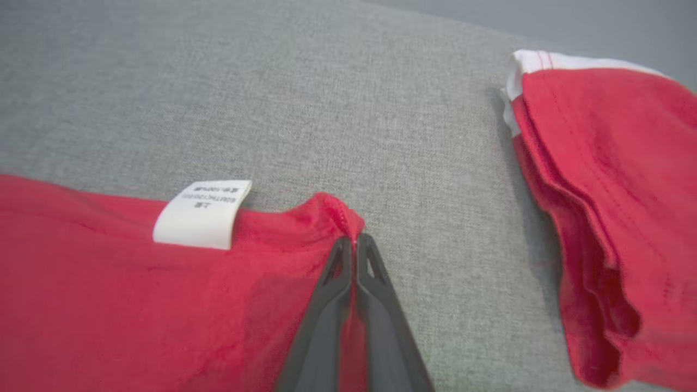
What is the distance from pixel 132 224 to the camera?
9.9cm

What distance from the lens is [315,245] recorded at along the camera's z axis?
0.344ft

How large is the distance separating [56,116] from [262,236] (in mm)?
115

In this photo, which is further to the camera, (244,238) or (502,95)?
(502,95)

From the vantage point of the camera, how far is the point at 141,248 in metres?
0.10

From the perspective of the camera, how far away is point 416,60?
16.3 cm

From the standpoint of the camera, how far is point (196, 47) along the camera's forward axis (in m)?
0.14

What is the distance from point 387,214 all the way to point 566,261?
7.2cm

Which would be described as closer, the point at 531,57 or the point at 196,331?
the point at 196,331

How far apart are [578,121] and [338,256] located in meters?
0.12

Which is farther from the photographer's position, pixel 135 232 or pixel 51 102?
pixel 51 102

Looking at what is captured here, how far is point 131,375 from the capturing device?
3.27 inches

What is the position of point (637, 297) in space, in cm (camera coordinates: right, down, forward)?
(8.8, 2.4, 7.7)

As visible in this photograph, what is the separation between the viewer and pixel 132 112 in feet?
0.40

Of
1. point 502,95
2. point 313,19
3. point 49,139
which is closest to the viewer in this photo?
point 49,139

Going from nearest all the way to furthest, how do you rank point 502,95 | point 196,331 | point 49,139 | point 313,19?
point 196,331 → point 49,139 → point 502,95 → point 313,19

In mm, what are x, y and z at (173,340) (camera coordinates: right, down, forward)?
(-57, 40, 88)

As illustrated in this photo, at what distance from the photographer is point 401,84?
0.496ft

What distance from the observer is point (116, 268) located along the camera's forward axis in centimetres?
9.3

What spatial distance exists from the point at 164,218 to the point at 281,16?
0.489 ft

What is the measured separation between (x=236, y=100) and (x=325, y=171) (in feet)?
0.19

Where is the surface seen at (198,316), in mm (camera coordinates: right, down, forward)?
(-51, 34, 91)

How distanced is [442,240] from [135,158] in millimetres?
136
